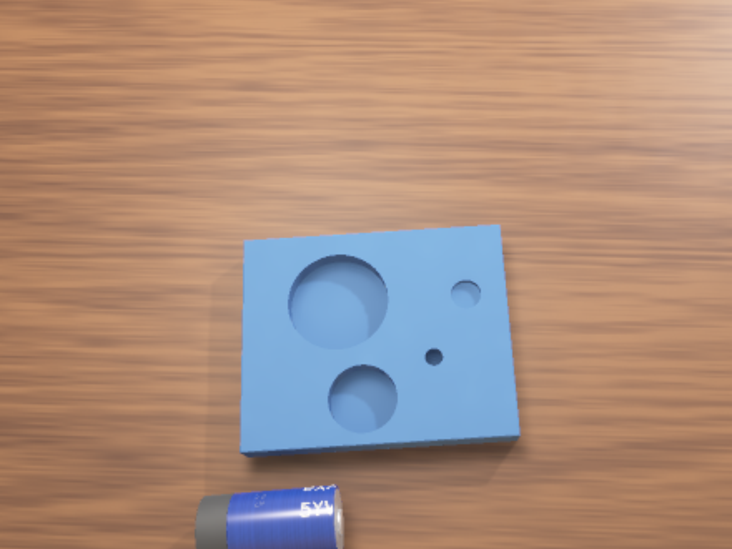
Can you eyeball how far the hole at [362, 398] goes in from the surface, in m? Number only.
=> 0.01
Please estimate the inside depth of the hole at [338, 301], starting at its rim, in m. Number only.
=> 0.01
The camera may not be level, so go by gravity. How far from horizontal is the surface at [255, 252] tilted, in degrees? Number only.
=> 0
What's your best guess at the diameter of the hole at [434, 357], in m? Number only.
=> 0.01
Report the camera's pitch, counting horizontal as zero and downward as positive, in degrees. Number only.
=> 68
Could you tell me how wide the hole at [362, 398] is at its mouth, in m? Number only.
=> 0.03
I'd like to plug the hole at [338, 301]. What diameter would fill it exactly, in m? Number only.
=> 0.05
